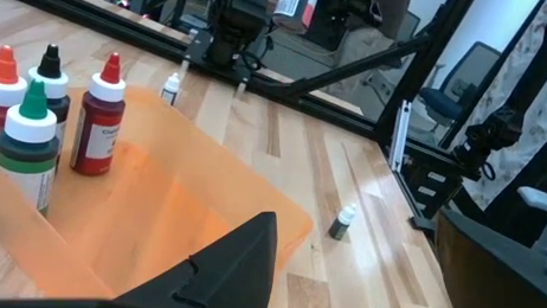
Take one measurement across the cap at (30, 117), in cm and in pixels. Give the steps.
True size ≈ 3.8 cm
Opposite edges: (30, 85), (30, 142)
Size in the image = 142 - 85 = 57 px
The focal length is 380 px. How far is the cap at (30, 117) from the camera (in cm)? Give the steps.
Depth = focal length · true size / size in the image = 380 · 3.8 / 57 = 25.3 cm
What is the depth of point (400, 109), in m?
0.812
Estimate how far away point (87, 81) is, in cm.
52.3
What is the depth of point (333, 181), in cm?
60.7
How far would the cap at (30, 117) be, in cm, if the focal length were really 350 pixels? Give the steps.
Depth = focal length · true size / size in the image = 350 · 3.8 / 57 = 23.3 cm
